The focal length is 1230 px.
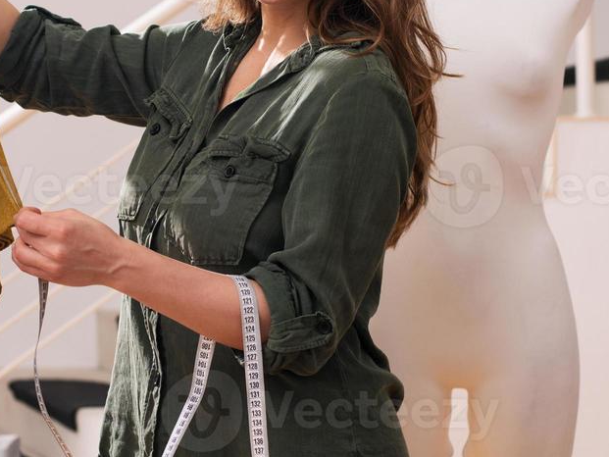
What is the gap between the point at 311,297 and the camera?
56.1 inches

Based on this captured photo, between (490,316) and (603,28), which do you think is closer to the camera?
(490,316)

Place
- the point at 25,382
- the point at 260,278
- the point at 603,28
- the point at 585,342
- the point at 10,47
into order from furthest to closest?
the point at 603,28
the point at 25,382
the point at 585,342
the point at 10,47
the point at 260,278

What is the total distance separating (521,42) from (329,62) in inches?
28.5

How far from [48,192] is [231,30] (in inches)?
116

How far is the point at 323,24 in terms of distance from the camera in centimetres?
161

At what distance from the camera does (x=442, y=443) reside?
222 centimetres

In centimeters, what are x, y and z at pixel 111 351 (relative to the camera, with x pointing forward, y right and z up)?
(432, -69, -44)

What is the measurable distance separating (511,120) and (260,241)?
796 millimetres

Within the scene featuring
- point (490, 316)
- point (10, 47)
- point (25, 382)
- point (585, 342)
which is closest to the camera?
point (10, 47)

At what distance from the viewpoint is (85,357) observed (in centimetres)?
478

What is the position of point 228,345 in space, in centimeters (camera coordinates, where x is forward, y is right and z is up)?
(148, -9, -14)

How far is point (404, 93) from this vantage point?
5.04ft

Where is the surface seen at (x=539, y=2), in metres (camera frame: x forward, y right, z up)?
(2.19, 0.41, 0.40)

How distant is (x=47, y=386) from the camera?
13.4ft

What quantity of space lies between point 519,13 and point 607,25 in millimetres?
3125

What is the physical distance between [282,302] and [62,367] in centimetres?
345

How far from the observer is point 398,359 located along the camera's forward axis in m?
2.18

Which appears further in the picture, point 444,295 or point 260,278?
point 444,295

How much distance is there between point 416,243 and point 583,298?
3.63ft

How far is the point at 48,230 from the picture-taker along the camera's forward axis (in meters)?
1.28

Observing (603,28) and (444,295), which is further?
(603,28)

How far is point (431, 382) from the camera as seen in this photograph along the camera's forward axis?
2203 mm
